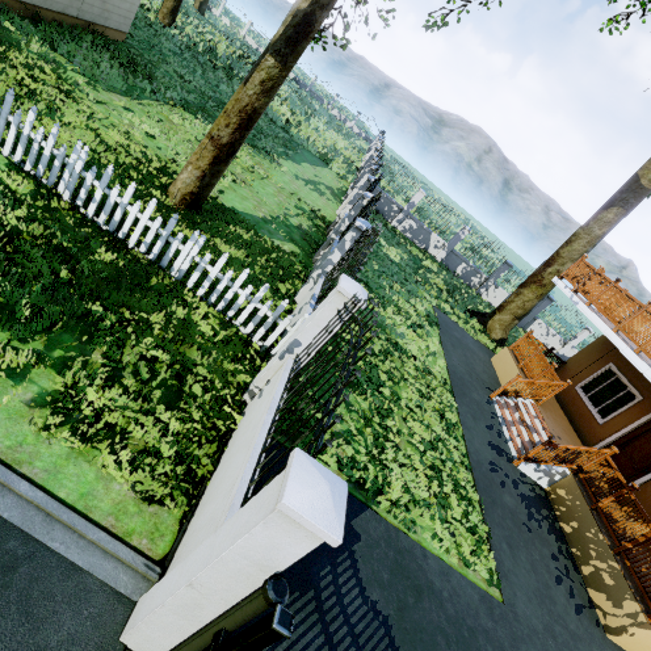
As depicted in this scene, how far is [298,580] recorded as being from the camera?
502 cm

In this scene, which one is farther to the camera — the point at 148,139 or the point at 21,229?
the point at 148,139

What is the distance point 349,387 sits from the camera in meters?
8.75

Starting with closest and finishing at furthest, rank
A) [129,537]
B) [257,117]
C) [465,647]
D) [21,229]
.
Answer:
1. [129,537]
2. [21,229]
3. [465,647]
4. [257,117]

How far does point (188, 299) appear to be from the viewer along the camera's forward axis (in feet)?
22.5

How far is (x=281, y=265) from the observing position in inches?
401

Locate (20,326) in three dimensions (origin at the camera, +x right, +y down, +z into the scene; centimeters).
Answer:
(-360, 0, 464)

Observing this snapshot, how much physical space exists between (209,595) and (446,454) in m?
7.50

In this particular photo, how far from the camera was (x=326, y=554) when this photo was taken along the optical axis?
18.2 feet

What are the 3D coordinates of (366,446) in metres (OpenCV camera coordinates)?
(0.71, 2.17, 7.76)

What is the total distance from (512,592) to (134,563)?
6.59 m

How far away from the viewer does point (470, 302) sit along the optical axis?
2192cm

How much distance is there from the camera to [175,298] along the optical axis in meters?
6.67

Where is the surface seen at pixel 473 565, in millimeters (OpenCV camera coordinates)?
(2394, 3932, 7324)

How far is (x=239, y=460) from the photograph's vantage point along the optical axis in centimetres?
455

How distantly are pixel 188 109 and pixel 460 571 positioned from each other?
15.3 m

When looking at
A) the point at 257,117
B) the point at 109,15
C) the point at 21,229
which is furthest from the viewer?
the point at 109,15

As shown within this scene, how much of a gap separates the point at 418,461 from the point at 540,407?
7.25 meters

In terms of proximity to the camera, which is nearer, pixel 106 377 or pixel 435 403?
pixel 106 377

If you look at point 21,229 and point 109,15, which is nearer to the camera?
point 21,229

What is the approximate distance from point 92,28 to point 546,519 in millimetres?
19996

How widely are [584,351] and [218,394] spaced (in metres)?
15.4

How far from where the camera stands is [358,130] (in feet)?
157
